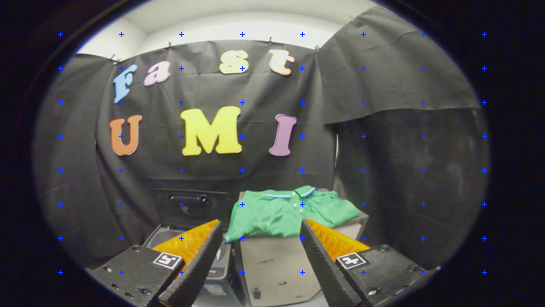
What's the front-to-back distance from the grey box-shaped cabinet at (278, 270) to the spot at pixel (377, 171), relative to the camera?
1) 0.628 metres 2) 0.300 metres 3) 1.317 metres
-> 2
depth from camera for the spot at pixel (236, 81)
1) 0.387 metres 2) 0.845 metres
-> 2
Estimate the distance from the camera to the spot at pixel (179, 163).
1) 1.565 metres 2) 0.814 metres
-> 2
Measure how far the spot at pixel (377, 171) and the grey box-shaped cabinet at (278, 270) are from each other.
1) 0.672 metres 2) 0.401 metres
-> 1
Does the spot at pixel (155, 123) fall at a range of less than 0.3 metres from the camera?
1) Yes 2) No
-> 2
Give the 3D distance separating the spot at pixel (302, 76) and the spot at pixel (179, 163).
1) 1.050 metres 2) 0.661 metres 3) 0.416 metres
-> 1
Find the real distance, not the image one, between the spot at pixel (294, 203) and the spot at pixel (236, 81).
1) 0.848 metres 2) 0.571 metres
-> 1
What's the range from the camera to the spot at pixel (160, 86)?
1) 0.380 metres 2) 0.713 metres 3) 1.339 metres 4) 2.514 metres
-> 2
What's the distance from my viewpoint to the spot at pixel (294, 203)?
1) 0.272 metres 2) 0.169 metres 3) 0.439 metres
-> 3
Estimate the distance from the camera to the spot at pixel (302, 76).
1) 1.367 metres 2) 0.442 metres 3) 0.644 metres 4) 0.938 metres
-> 4
